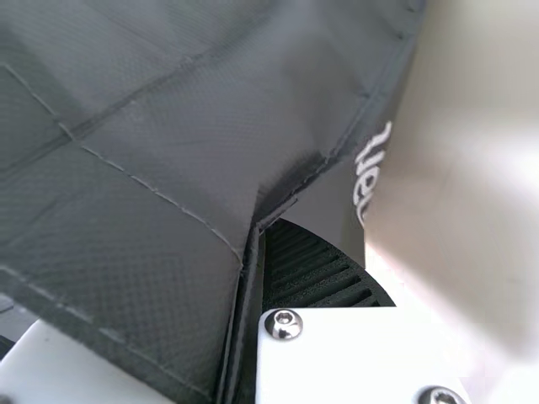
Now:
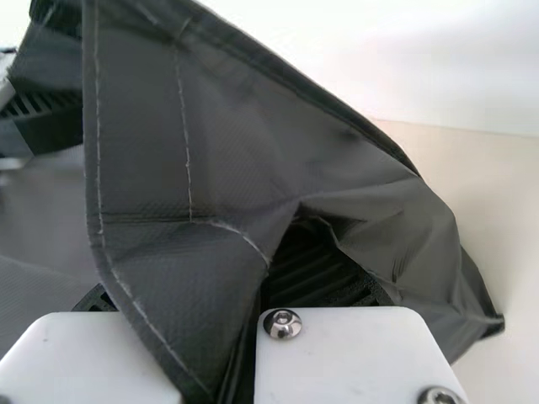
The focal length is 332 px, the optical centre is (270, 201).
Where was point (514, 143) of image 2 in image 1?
out of view
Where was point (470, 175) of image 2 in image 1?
out of view
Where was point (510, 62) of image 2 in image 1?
out of view
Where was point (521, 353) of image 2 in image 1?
out of view
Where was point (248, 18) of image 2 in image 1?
out of view
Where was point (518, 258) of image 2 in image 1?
out of view
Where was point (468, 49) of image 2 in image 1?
out of view
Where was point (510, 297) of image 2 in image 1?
out of view
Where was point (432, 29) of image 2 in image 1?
out of view
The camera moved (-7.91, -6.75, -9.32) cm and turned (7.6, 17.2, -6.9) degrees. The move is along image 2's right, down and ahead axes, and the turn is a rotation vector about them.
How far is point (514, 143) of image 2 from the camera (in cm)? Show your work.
Same point in image 1: out of view, so can't triangulate
Estimated depth ≈ 37.0 cm
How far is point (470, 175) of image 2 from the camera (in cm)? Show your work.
Same point in image 1: out of view, so can't triangulate
Estimated depth ≈ 38.4 cm
